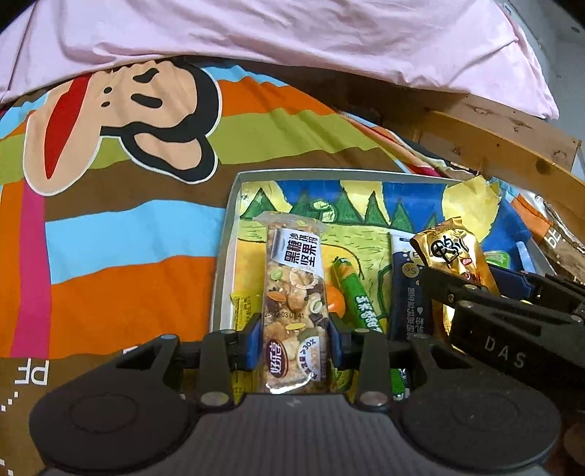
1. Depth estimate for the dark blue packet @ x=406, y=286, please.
22.7 cm
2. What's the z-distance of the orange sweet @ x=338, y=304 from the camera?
19.9 cm
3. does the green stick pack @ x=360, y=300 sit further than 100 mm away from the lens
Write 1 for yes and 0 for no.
1
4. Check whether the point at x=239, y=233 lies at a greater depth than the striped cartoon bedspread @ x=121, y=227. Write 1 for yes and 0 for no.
1
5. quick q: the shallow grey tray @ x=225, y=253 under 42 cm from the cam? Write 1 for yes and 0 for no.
1
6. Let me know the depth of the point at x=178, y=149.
27.9 cm
